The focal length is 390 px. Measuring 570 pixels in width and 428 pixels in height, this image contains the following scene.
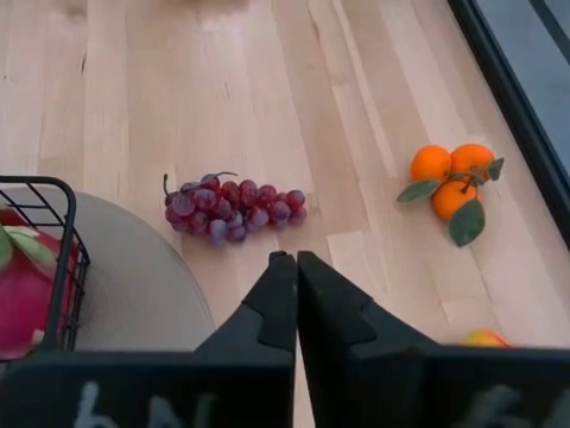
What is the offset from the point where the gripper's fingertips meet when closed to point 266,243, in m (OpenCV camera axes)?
(-0.018, 0.010, 0.263)

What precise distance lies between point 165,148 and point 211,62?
5.26 inches

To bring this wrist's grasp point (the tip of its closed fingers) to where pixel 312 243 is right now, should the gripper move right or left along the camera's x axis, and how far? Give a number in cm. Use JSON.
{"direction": "right", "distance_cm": 2.7}

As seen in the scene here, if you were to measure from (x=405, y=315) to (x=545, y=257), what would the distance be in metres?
0.164

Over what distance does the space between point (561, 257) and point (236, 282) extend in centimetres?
32.6

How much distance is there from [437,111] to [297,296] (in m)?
0.446

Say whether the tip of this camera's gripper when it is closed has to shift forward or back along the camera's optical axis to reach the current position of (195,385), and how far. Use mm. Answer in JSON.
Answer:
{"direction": "back", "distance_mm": 77}

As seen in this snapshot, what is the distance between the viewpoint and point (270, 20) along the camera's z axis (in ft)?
1.634

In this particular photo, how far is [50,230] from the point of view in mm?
343

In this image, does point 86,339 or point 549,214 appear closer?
point 86,339

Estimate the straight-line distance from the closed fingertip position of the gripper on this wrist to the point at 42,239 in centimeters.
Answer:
20.5

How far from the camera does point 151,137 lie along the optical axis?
40.3cm

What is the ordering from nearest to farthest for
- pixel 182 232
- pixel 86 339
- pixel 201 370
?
pixel 201 370 < pixel 86 339 < pixel 182 232

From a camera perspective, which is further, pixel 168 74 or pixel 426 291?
pixel 168 74

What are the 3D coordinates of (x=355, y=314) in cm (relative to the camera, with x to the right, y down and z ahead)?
(1.3, 1.8, 7.2)

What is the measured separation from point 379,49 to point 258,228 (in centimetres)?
29.6

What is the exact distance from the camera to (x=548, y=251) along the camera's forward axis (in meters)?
0.410

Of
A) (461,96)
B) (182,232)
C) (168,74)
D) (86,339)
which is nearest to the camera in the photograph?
(86,339)

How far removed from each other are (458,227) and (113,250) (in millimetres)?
332

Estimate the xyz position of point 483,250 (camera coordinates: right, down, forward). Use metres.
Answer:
(0.197, 0.036, 0.401)

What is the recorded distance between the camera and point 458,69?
500mm

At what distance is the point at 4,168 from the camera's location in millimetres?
366

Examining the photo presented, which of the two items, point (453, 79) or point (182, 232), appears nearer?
point (182, 232)

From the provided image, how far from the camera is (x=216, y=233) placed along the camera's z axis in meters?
0.322

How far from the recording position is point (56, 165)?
37.4 cm

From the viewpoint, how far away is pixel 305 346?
0.263 feet

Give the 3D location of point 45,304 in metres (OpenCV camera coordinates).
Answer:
(-0.163, 0.062, 0.245)
